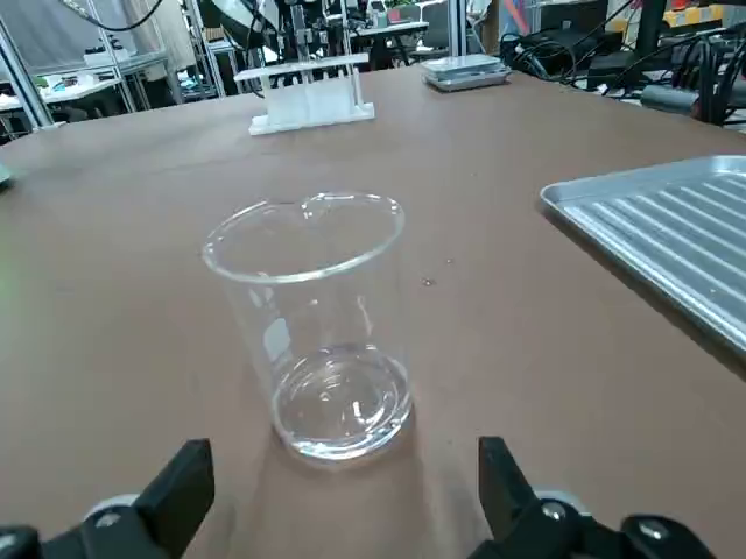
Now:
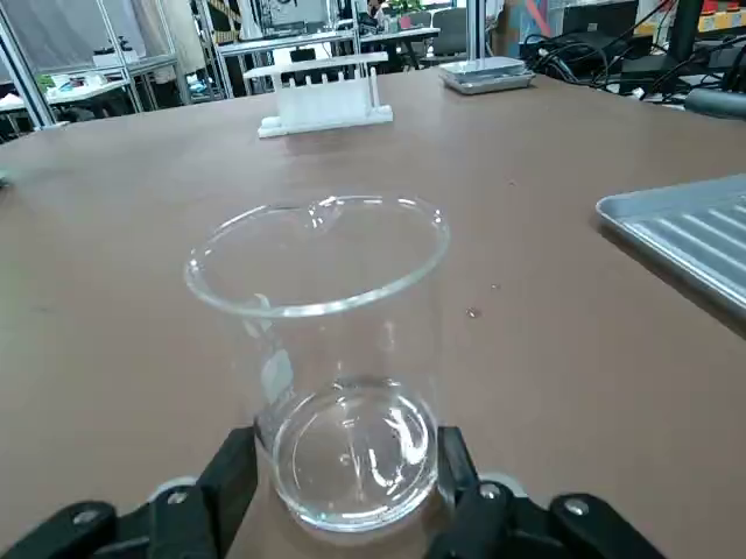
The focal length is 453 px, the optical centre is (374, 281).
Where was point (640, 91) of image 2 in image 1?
[604, 86]
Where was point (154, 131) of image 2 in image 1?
[150, 130]
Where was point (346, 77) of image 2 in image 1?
[331, 76]
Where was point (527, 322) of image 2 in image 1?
[471, 287]
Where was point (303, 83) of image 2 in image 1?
[290, 83]
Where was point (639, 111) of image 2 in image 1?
[599, 106]
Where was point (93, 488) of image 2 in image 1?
[124, 416]
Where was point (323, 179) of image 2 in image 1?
[311, 173]
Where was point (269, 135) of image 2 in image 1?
[260, 133]
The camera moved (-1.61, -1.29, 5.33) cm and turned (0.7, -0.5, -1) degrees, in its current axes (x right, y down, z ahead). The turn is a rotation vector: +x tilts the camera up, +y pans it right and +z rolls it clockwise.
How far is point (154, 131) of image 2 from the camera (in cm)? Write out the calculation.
Same point in image 1: (150, 130)
Lens distortion: small
Corrected for the turn = (150, 130) rotated by (-0.7, 0.5, 1) degrees = (158, 133)
Parallax in x = 158 − 154 = 4 px, too small to triangulate
Estimated depth ≈ 91.7 cm
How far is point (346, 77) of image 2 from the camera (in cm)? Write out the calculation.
Same point in image 1: (331, 76)
Lens distortion: small
Corrected for the turn = (331, 76) rotated by (-0.7, 0.5, 1) degrees = (339, 82)
Parallax in x = 339 − 346 = -7 px, too small to triangulate
Estimated depth ≈ 73.5 cm
